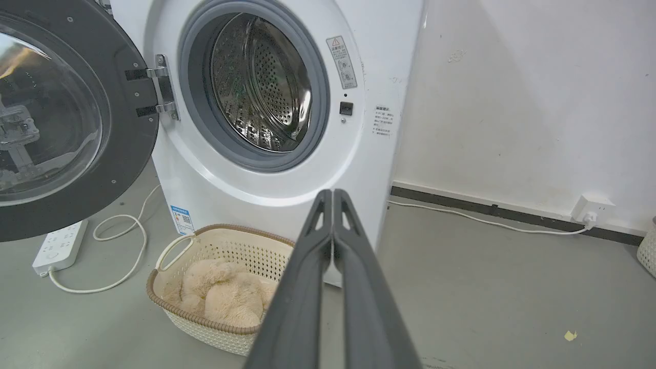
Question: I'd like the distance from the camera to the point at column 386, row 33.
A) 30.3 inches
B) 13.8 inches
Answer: B

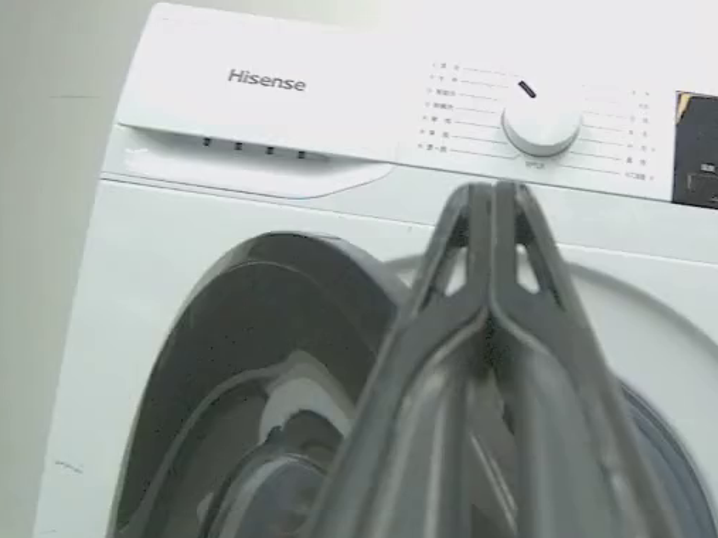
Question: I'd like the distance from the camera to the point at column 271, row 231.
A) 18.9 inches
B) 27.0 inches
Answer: A

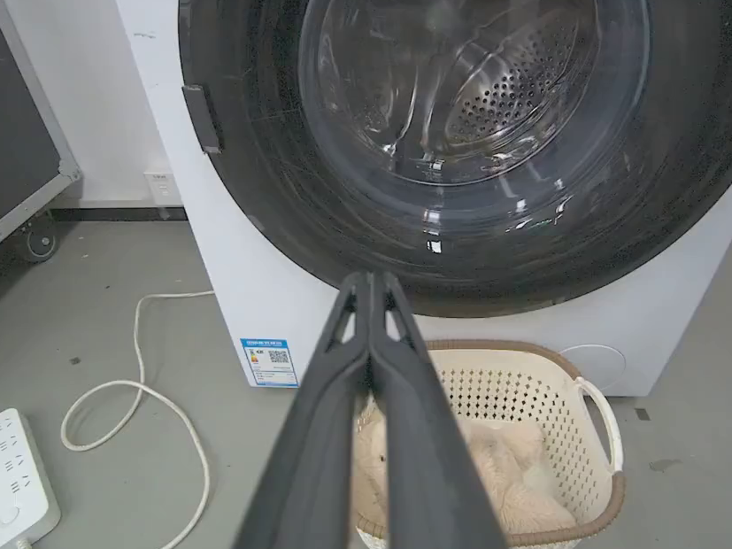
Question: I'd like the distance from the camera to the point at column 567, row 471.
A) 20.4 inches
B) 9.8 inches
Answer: A

